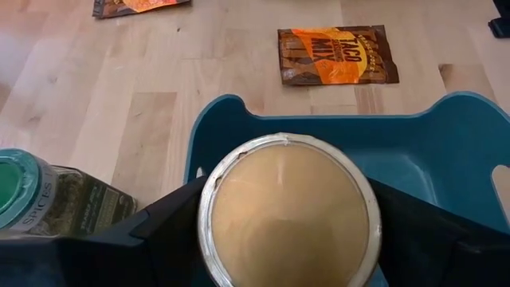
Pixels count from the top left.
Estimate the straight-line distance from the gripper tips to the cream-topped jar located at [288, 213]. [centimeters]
2.8
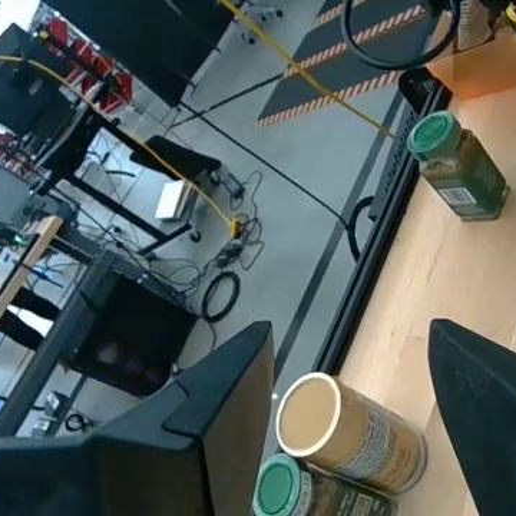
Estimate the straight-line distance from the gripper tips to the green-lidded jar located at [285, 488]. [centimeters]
23.0
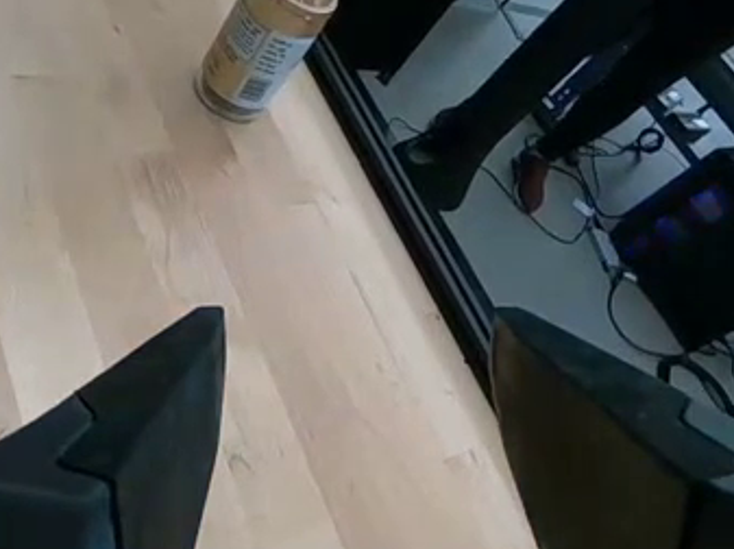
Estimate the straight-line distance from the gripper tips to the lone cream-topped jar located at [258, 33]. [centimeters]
38.3
